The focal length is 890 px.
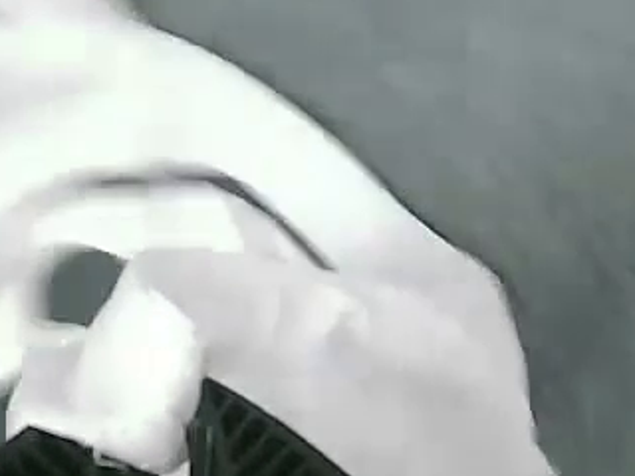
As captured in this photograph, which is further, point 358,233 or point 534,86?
point 534,86

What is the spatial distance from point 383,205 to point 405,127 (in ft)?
0.12

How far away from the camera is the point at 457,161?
0.28 m

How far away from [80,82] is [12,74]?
17mm

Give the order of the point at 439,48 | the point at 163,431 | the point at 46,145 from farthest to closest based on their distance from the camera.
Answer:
the point at 439,48, the point at 46,145, the point at 163,431

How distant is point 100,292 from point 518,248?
0.433 feet

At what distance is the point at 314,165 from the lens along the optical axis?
0.24 m

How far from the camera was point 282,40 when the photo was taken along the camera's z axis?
0.26m

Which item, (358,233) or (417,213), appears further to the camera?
(417,213)

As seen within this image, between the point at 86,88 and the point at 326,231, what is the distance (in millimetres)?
73

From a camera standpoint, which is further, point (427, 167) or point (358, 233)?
point (427, 167)

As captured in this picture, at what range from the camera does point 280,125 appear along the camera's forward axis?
23.9 centimetres

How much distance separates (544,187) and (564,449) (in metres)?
0.09

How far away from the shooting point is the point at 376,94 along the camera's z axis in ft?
0.88

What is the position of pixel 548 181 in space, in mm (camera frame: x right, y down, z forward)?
(71, -17, 287)

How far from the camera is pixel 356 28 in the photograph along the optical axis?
266 mm

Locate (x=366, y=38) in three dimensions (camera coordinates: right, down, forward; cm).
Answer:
(1.4, -5.9, 26.7)

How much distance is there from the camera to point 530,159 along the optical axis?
0.933 feet

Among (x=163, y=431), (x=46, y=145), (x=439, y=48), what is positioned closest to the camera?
(x=163, y=431)

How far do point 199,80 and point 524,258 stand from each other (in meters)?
0.12

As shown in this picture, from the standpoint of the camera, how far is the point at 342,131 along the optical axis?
267 mm

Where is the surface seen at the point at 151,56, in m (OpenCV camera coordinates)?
(-0.043, -0.047, 0.228)

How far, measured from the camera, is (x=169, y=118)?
23.0 centimetres
